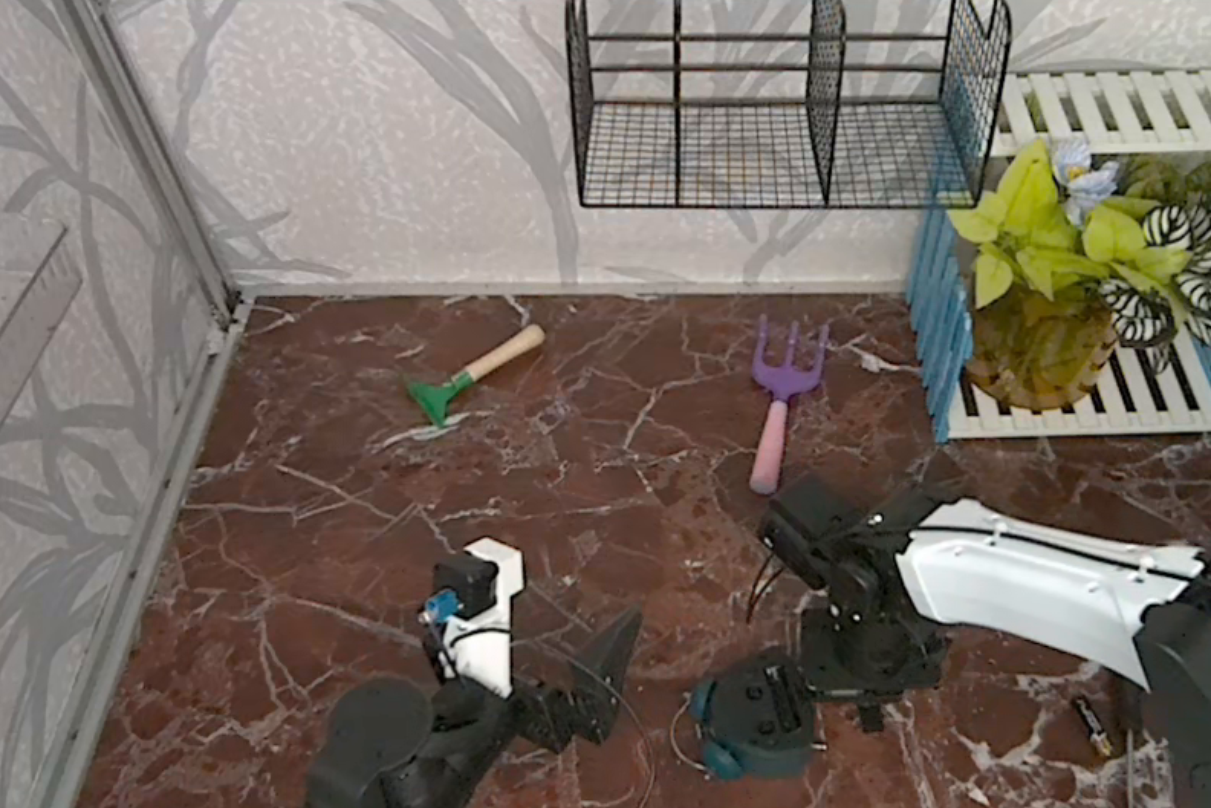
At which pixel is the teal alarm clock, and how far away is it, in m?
(754, 723), 0.869 m
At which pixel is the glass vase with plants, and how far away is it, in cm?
(1074, 251), 93.9 cm
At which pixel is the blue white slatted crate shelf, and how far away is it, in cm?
(1208, 387), 112.4 cm
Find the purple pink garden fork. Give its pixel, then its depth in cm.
(780, 380), 115.5 cm
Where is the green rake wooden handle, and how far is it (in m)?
(441, 397), 1.143 m
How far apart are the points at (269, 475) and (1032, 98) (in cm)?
79.2
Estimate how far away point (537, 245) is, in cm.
123.2
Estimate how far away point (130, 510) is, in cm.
111.0
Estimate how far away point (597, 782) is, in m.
0.893
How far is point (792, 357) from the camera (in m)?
1.171
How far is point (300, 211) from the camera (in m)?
1.191
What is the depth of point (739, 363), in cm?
117.0
